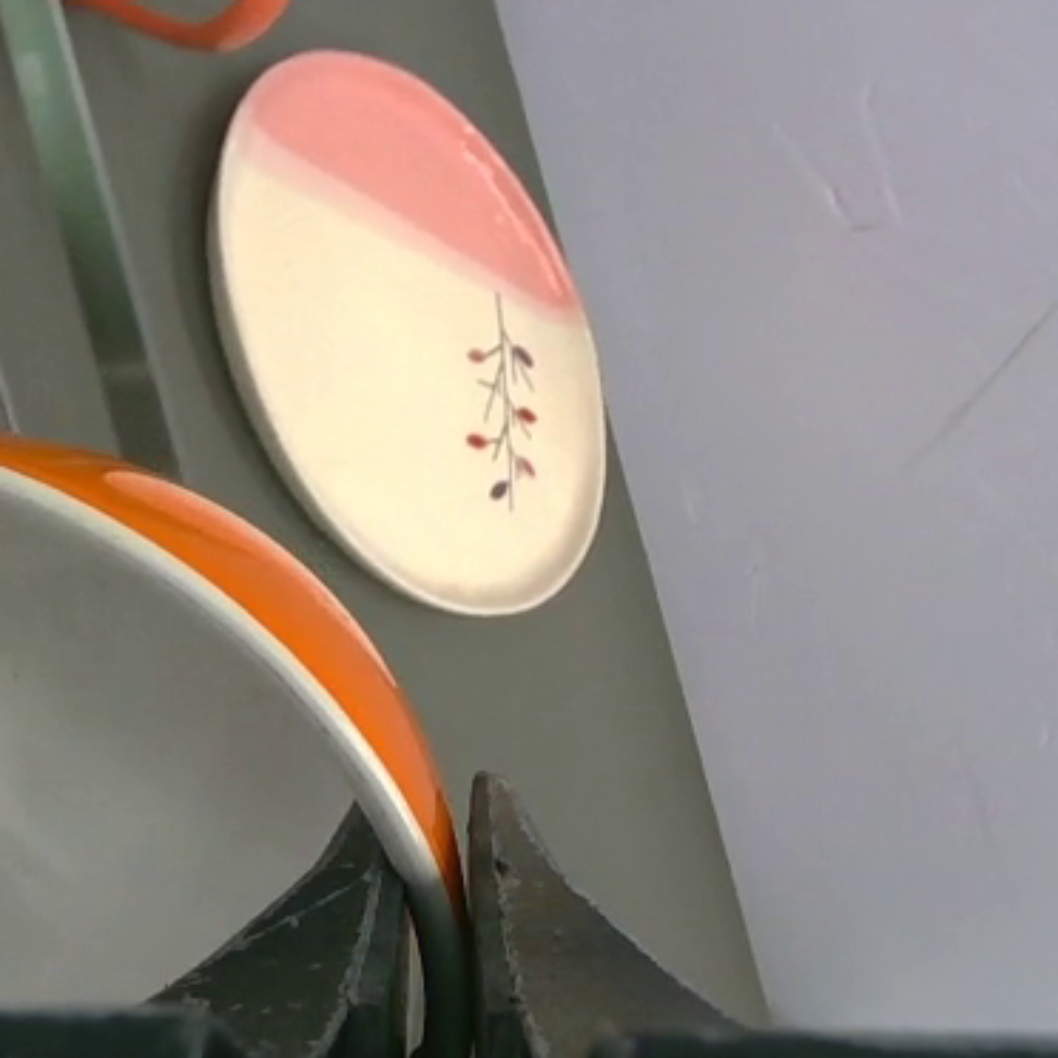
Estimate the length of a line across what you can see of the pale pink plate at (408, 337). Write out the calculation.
Physical size ≈ 20.7 cm
Edges: (288, 60), (522, 606)
Size in the image = sqrt((522 - 288)^2 + (606 - 60)^2) = 594 px
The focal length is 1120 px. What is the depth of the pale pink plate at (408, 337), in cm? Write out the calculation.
Distance from the camera = focal length * physical size / size in the image = 1120 * 20.7 / 594 = 39.0 cm
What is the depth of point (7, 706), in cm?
15.7
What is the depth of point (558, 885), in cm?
10.6
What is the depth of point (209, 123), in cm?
35.7
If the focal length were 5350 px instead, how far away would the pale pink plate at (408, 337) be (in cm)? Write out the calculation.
Distance from the camera = focal length * physical size / size in the image = 5350 * 20.7 / 594 = 186.4 cm
